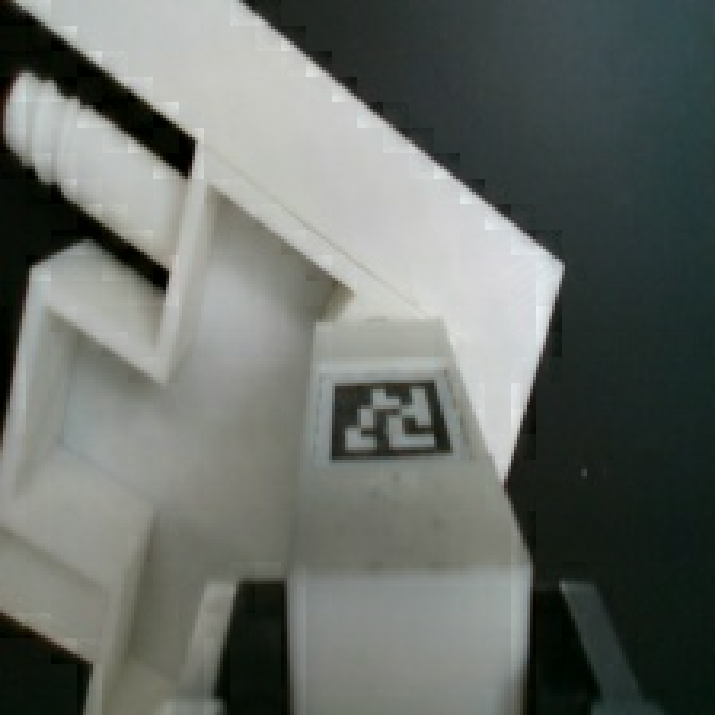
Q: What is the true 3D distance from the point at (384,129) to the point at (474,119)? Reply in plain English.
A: The actual distance between the point at (384,129) and the point at (474,119) is close to 45 millimetres.
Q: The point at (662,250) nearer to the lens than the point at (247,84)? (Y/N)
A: N
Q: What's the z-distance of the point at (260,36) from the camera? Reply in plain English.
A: From the look of it, the point at (260,36) is 123 millimetres from the camera.
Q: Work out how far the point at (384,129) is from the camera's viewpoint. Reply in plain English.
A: From where the picture was taken, the point at (384,129) is about 128 millimetres away.
